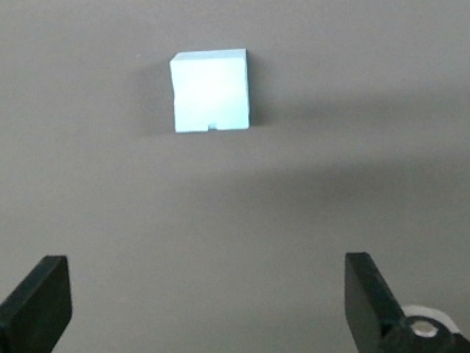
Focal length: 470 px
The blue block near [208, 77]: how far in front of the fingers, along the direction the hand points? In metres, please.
Around 0.212 m.
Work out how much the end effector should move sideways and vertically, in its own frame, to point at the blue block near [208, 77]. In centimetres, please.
1.3 cm left and 6.7 cm up.
